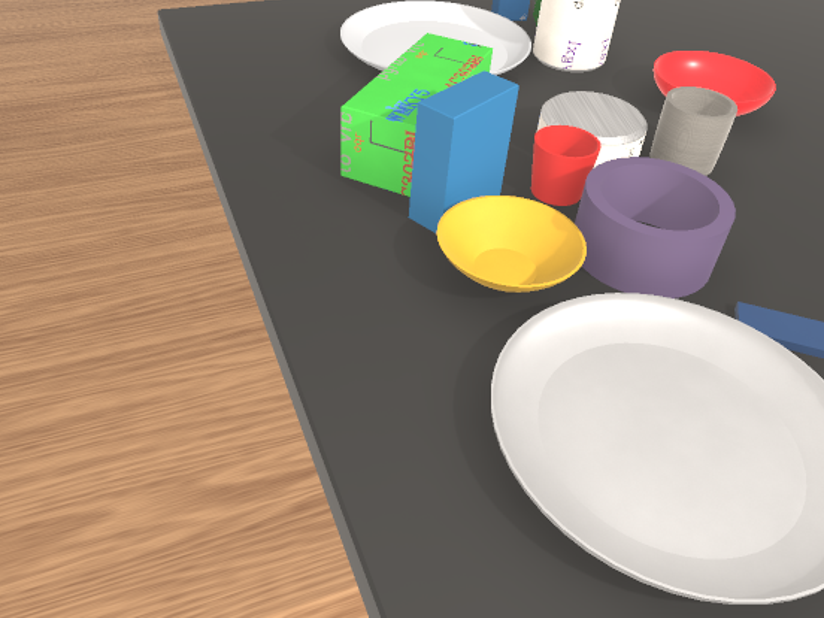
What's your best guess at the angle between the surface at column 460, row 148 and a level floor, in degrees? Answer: 90
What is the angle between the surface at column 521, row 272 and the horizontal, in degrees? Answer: 0
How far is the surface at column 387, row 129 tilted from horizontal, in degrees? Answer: 90
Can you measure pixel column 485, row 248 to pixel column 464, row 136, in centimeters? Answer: 7.8
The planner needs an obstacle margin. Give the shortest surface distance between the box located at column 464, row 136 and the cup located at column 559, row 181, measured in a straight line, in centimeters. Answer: 2.3
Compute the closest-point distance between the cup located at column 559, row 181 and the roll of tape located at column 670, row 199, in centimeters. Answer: 1.4
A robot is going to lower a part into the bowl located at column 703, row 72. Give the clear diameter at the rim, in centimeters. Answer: 10.3
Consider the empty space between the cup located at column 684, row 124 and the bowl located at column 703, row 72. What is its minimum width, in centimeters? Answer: 3.2
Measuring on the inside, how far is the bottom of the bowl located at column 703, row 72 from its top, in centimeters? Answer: 2.9
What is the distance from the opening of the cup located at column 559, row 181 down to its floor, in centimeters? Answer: 3.9
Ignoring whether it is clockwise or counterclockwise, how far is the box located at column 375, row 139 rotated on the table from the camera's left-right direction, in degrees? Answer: 66
